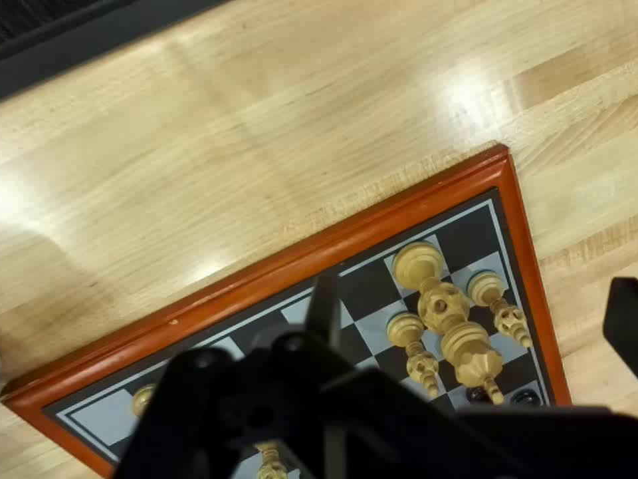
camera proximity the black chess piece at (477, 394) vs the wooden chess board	wooden chess board
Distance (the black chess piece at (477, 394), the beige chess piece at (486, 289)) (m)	0.11
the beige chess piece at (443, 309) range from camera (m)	0.30
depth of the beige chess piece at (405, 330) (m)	0.36
